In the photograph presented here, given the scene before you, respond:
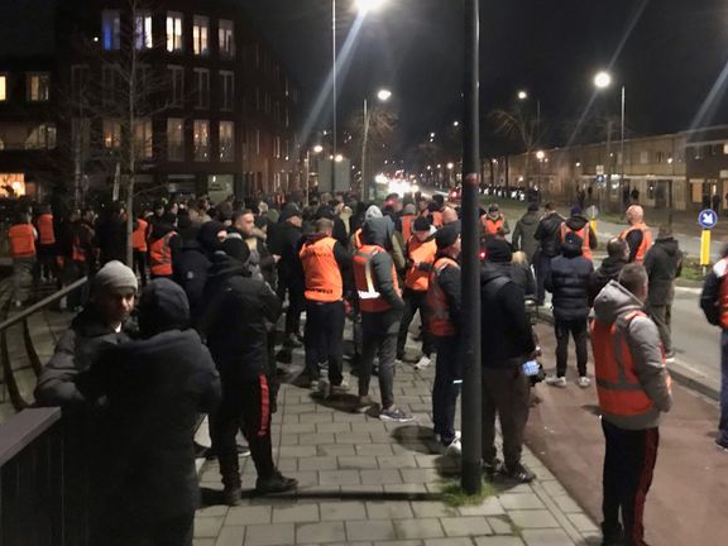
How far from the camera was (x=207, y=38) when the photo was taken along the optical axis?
52897mm

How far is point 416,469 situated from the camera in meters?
6.96

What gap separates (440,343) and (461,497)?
1.48 m

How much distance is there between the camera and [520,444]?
263 inches

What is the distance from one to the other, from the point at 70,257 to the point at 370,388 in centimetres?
806

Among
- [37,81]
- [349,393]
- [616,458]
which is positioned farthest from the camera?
[37,81]

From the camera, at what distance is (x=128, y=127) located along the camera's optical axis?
73.7ft

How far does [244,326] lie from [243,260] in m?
0.52

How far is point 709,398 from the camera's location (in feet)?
31.0

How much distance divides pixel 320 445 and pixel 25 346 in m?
5.59

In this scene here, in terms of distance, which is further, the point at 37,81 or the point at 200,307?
the point at 37,81

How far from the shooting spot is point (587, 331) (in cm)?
1001

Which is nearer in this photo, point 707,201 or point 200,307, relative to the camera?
point 200,307

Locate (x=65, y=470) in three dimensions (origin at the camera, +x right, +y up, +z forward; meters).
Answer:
(-1.41, -0.94, 4.27)

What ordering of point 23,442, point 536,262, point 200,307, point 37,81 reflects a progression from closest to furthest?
point 23,442 < point 200,307 < point 536,262 < point 37,81

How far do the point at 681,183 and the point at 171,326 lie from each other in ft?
223

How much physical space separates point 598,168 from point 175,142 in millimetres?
35189

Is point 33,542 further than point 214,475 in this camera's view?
No

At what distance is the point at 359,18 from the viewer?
23309 mm

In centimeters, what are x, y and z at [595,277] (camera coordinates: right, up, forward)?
(230, -4, 873)

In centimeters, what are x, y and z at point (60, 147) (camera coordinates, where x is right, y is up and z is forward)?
(-1609, 667, 4779)

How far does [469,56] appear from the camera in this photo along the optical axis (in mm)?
6293

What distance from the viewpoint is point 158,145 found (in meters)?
41.1
